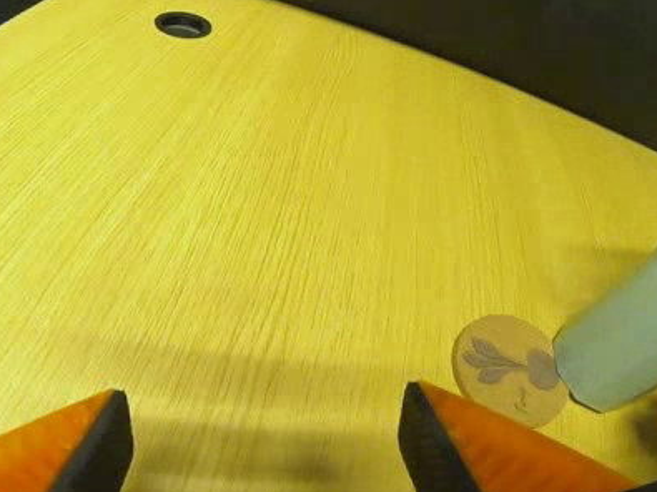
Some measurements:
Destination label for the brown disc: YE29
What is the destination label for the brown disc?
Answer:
YE29
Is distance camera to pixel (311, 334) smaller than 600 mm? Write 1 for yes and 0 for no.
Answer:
1
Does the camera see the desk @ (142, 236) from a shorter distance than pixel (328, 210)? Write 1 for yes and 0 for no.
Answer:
1
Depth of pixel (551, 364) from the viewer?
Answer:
about 307 mm
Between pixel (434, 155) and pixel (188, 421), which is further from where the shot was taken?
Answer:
pixel (434, 155)
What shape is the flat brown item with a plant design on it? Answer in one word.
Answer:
Round
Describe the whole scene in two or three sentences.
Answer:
A yellowish wood-grain surface fills most of the view, with a dark-rimmed round hole near the top left and a dark area beyond the far edge. On the right, a flat brown disc with a plant design lies beside a pale greenish-grey object that is partly out of view. Two orange and black gripper fingers reach in from the bottom corners.
